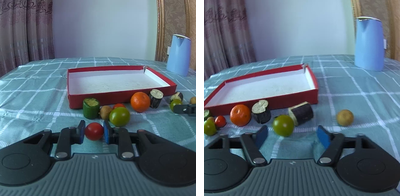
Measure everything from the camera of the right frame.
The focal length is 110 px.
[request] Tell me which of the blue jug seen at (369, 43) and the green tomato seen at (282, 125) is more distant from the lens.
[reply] blue jug
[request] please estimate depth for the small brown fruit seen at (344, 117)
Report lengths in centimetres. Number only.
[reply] 17.2
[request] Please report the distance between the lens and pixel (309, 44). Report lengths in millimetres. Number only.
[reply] 1103
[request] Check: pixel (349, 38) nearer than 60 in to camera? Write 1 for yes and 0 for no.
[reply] 1
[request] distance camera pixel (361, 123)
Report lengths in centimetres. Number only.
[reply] 17.9
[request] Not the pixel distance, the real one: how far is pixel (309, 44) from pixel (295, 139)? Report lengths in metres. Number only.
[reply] 1.132
